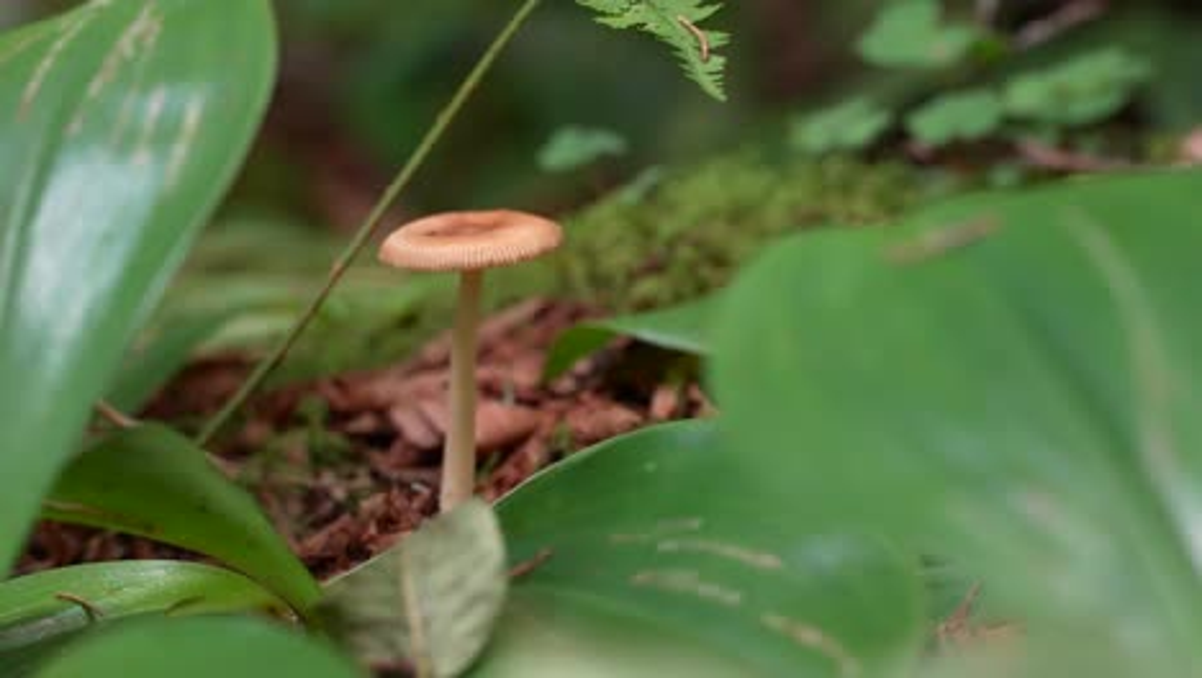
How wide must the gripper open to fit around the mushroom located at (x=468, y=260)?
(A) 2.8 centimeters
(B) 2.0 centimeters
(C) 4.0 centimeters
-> (C) 4.0 centimeters
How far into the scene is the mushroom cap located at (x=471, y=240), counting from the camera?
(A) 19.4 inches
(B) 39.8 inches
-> (A) 19.4 inches
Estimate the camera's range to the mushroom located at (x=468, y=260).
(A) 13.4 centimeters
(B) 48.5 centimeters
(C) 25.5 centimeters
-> (B) 48.5 centimeters
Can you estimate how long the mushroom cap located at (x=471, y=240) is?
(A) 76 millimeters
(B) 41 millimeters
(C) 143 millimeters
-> (B) 41 millimeters
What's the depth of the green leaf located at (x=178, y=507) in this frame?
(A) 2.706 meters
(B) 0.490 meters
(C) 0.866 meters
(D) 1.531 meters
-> (B) 0.490 meters
